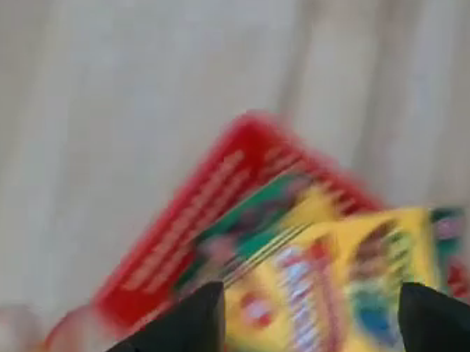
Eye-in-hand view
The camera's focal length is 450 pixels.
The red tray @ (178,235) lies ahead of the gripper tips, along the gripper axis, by 0.090 m.
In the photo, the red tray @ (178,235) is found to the left of the gripper.
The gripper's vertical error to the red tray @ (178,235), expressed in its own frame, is 0.020 m down.
